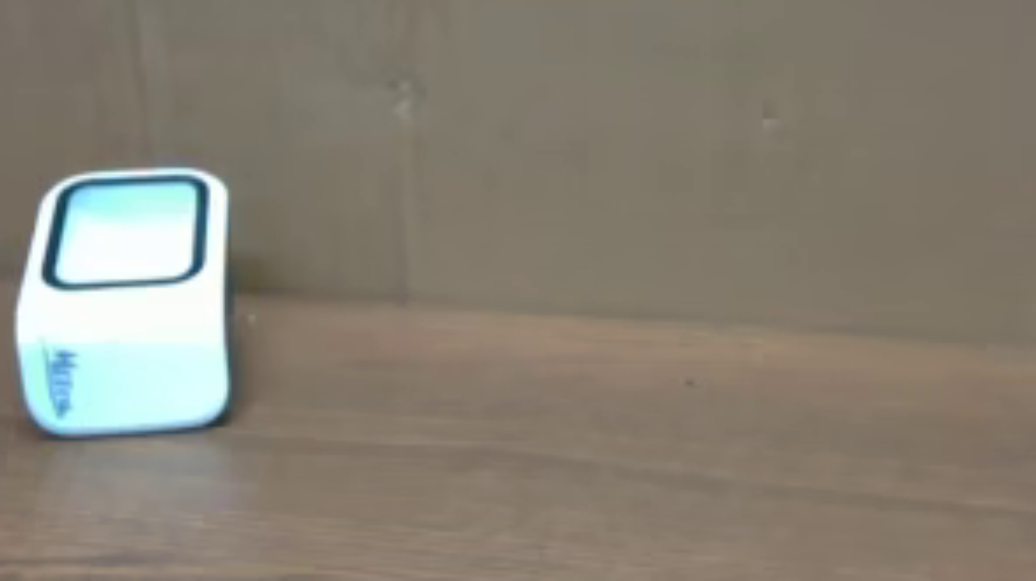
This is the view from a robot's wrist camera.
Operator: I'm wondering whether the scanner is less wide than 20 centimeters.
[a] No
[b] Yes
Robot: [b]
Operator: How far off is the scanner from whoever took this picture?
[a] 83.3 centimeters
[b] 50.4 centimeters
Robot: [b]
